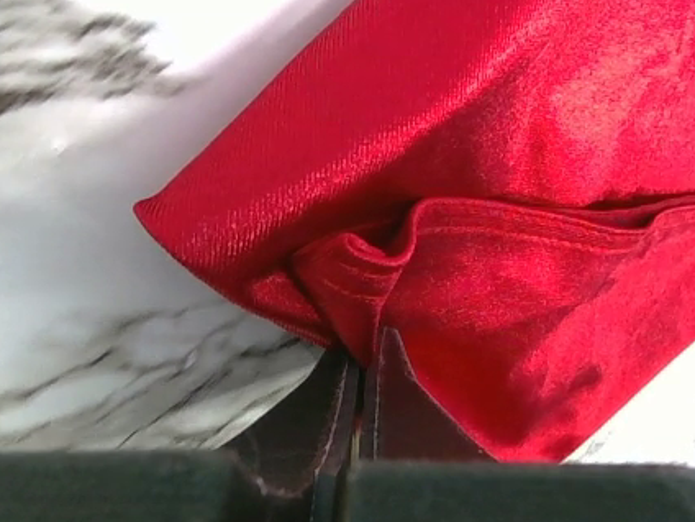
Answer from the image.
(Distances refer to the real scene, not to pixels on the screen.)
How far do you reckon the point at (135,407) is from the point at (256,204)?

The estimated distance from the point at (256,204) to the point at (135,407) is 5.1 cm.

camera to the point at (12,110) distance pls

In camera coordinates, the point at (12,110) has a depth of 8.7 cm.

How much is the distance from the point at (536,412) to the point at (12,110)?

The distance separating the point at (536,412) and the point at (12,110) is roughly 19.2 cm.

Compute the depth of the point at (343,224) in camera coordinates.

Looking through the camera, the point at (343,224) is about 12.2 cm away.

